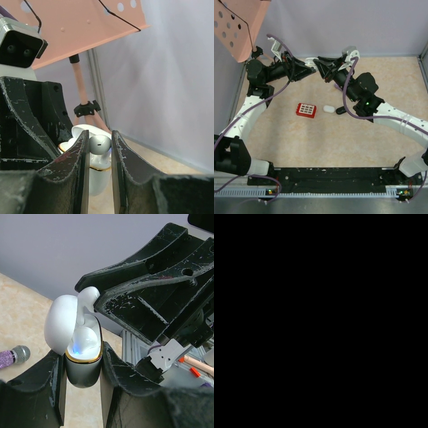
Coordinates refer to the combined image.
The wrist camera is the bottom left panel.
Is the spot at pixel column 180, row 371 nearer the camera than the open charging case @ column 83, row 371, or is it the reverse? The open charging case @ column 83, row 371.
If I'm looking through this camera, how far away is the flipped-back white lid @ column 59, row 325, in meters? 0.102 meters.
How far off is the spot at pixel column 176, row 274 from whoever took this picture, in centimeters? 15.6 centimeters.
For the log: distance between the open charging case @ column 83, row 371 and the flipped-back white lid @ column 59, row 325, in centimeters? 3.0 centimeters.
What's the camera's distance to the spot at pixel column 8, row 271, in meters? 0.844 meters.
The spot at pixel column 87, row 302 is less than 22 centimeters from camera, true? Yes.
